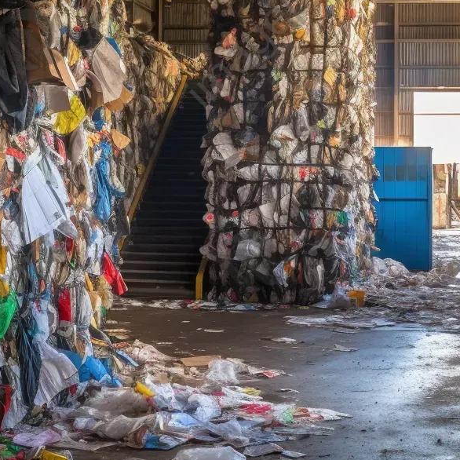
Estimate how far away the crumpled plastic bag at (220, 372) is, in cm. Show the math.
Endpoints: (205, 375), (236, 375)
Real size ≈ 20.7 cm
Size in pixels = 236 - 205 = 31 px
Focal length ≈ 760 px
Depth = focal length × real size / size in pixels = 760 × 20.7 / 31 = 507.5 cm
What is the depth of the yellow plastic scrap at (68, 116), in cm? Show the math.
Endpoints: (82, 102), (57, 132)
Real size ≈ 23.7 cm
Size in pixels = √((82 - 57)² + (132 - 102)²) = 39 px
Depth = focal length × real size / size in pixels = 760 × 23.7 / 39 = 461.8 cm
